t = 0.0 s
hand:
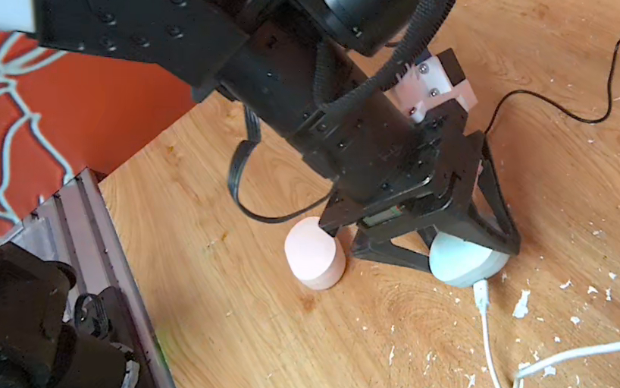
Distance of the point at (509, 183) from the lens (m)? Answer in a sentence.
The z-distance from the camera to the point at (509, 183) is 0.395 meters.
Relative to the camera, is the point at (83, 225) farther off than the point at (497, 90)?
yes
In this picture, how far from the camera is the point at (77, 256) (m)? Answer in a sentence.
Measured from the camera, the point at (77, 256) is 0.622 meters away.
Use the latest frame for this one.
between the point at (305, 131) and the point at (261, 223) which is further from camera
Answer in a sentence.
Looking at the point at (305, 131) and the point at (261, 223), the one further back is the point at (261, 223).
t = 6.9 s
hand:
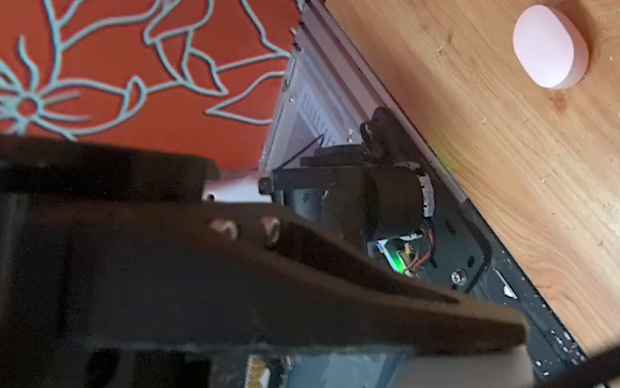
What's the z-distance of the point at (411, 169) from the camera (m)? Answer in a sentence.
The point at (411, 169) has a depth from the camera of 0.457 meters.
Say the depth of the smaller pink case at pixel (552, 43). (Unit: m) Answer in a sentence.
The camera sees the smaller pink case at pixel (552, 43) at a depth of 0.310 meters.
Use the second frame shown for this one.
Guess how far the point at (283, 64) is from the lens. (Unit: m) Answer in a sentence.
The point at (283, 64) lies at roughly 0.714 meters from the camera.
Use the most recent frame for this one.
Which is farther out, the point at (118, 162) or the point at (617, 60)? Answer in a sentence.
Comparing how far the point at (118, 162) and the point at (617, 60) are from the camera, the farther is the point at (617, 60).
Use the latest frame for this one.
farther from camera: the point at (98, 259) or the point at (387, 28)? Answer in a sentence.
Seen from the camera, of the point at (98, 259) and the point at (387, 28) the further one is the point at (387, 28).
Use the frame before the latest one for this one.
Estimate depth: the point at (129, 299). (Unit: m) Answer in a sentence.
From the lens, the point at (129, 299) is about 0.547 meters away.
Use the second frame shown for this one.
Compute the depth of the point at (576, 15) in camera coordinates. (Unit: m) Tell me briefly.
The depth at the point at (576, 15) is 0.317 meters.
